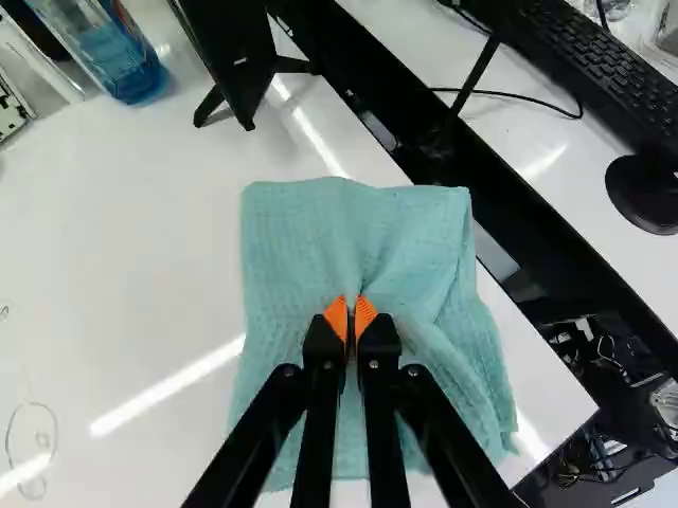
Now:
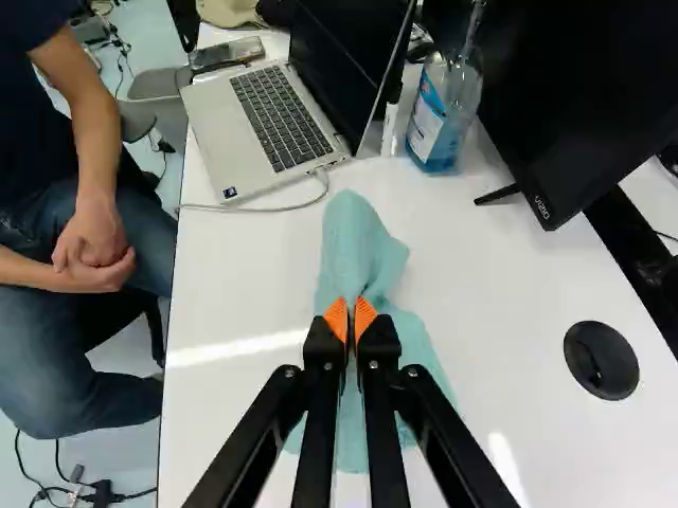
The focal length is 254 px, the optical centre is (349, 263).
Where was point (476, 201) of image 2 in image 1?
[195, 122]
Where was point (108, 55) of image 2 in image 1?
out of view
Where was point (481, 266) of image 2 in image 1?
[202, 208]
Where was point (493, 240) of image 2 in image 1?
[219, 168]
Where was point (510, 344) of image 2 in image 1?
[238, 301]
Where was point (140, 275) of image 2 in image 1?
out of view
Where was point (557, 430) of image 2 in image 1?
hidden
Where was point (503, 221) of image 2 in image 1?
[235, 138]
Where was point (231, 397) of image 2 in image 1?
out of view
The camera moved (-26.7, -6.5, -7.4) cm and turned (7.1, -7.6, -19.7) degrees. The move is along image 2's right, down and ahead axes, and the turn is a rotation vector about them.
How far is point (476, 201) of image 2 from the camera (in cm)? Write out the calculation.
Same point in image 1: (195, 122)
Lens distortion: small
Without the rotation = (195, 122) rotated by (-7.1, 7.6, 19.7) degrees = (289, 134)
Shift in x = 289 − 476 = -187 px
Pixels from centre = 289 − 349 = -60 px
Depth = (focal length × move right − pixels from centre × move ahead) / shift = (254 × (-26.7) − (-60) × (-7.4)) / (-187) = (-6781.8 − 444) / (-187) = -7225.8 / (-187) = 38.6 cm
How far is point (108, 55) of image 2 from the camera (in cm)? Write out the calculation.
Same point in image 1: out of view, so can't triangulate
Depth ≈ 195.6 cm
